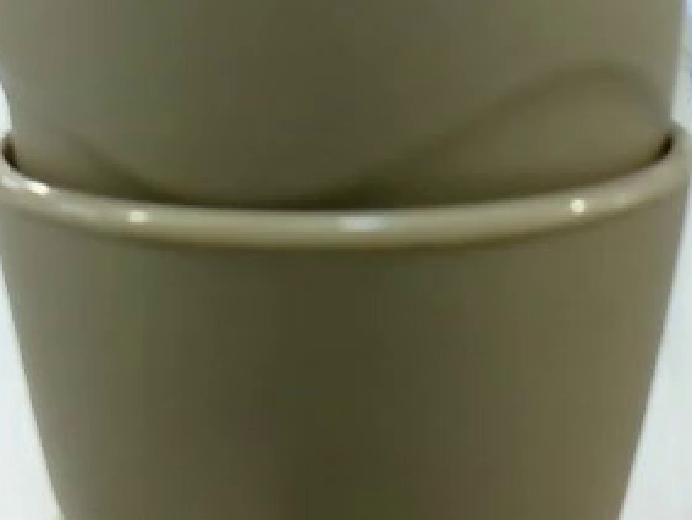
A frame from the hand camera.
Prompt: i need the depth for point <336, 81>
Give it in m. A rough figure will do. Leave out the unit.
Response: 0.06

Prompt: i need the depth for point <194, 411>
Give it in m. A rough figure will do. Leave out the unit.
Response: 0.07

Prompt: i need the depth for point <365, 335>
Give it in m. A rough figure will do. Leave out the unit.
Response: 0.07

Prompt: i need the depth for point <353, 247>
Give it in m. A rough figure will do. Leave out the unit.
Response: 0.06

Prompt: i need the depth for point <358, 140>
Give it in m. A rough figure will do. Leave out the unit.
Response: 0.06

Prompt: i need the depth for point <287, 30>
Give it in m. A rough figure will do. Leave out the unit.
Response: 0.06

